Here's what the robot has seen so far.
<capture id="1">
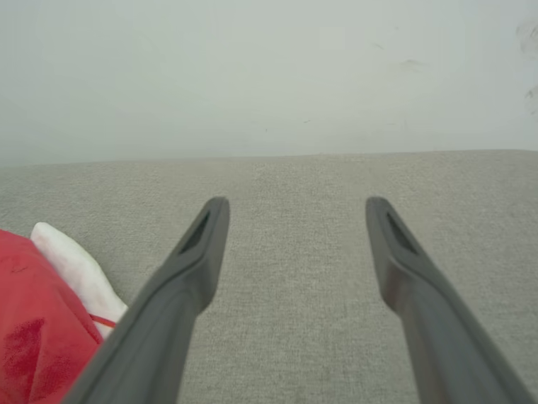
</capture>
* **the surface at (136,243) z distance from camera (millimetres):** 315
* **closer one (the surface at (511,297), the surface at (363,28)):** surface at (511,297)
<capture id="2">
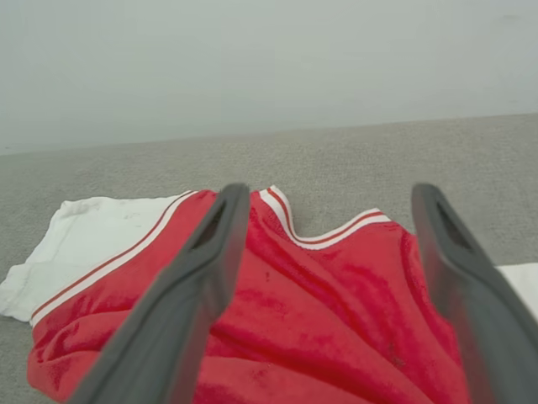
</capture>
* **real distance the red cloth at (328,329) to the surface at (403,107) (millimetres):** 474
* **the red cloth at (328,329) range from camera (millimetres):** 223
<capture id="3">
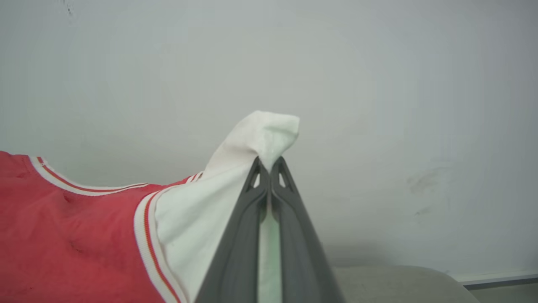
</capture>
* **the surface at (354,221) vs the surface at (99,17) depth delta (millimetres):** 189
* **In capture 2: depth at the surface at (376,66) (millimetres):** 581
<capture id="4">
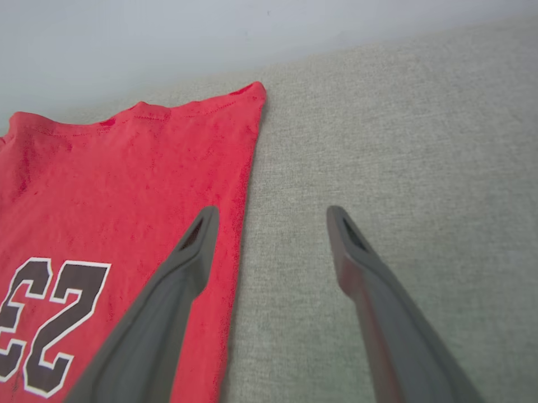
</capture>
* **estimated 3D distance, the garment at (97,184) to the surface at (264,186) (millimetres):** 150
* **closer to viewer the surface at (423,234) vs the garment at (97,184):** surface at (423,234)
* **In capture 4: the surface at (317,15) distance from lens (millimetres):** 345
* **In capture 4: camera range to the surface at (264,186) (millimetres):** 182
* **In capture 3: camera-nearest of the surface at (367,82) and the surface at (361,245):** surface at (367,82)
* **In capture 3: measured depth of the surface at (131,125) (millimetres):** 413
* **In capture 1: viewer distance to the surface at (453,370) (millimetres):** 61
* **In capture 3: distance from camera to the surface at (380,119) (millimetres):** 404
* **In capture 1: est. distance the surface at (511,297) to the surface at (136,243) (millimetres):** 301
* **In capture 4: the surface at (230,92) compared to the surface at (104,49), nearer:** surface at (230,92)
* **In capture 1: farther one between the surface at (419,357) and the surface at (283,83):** surface at (283,83)
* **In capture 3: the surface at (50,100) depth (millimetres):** 392
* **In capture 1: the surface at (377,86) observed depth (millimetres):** 528
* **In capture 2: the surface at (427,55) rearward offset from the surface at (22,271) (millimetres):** 190
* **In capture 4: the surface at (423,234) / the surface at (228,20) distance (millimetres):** 361
